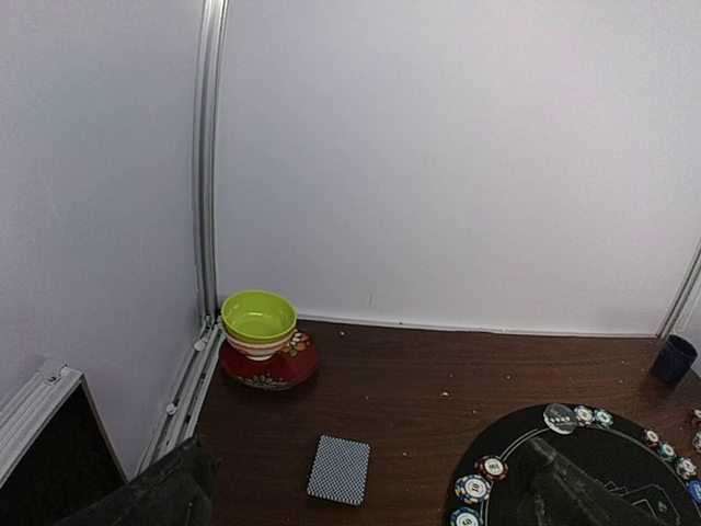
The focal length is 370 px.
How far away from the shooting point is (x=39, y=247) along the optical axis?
0.215m

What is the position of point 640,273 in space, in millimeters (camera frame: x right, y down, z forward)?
(682, -2, 719)

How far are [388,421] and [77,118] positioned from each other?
20.08 inches

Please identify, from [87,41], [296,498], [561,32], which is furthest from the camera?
[561,32]

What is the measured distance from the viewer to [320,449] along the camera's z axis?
409 mm

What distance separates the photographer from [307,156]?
1.882 ft

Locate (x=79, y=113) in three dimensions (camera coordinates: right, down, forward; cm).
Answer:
(-24.4, -14.0, 23.6)

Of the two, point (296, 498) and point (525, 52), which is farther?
point (525, 52)

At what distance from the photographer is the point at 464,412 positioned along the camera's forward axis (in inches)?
20.27

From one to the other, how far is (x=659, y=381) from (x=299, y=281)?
815 mm

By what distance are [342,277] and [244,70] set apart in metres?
0.399

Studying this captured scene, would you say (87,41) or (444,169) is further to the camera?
(444,169)

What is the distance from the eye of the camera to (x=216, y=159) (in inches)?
22.21

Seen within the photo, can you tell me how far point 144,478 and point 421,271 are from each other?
2.078ft

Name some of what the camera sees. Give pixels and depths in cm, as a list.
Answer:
- deck (338, 469): 39.0 cm

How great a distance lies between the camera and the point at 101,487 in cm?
21.1

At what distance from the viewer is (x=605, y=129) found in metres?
0.563

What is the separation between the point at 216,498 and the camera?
13.40 inches
